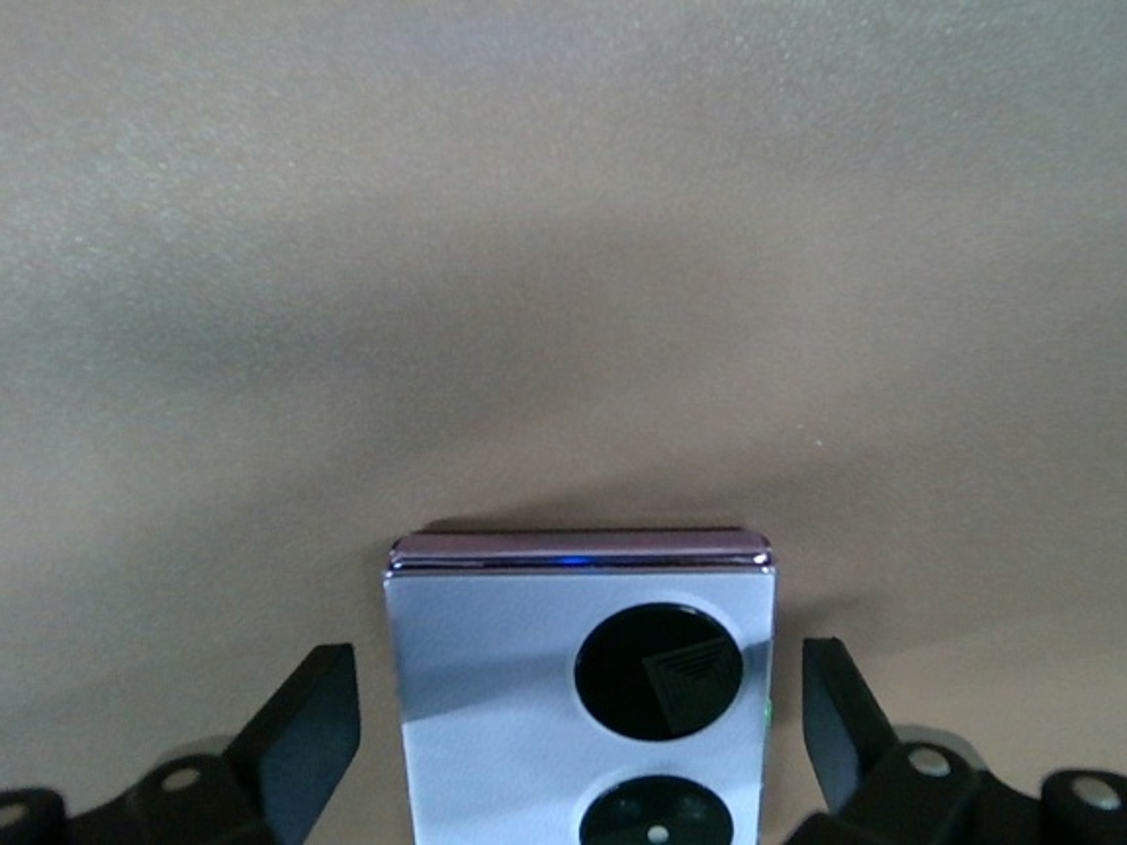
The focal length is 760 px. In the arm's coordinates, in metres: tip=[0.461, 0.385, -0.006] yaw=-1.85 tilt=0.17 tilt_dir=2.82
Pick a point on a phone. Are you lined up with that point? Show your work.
Phone: pixel (584, 669)
Going straight down, the gripper lands at: (580, 654)
Gap right in the image ≈ 0.002 m
Gap up in the image ≈ 0.013 m
Image right, in the arm's axes = (cos(yaw), sin(yaw)) = (cos(-1.85), sin(-1.85)) = (-0.276, -0.961)
Image up, in the arm's axes = (-sin(yaw), cos(yaw)) = (0.961, -0.276)
Move = gap right × image right + gap up × image up = 0.002 × (-0.276, -0.961) + 0.013 × (0.961, -0.276) = (0.012, -0.006) m
Goal = tip + move = (0.461, 0.385) + (0.012, -0.006) = (0.473, 0.379) m
Length of the move = √(0.012² + (-0.006)²) = 0.013 m
Lined up (within 0.02 m)? 0.013 < 0.02, so yes
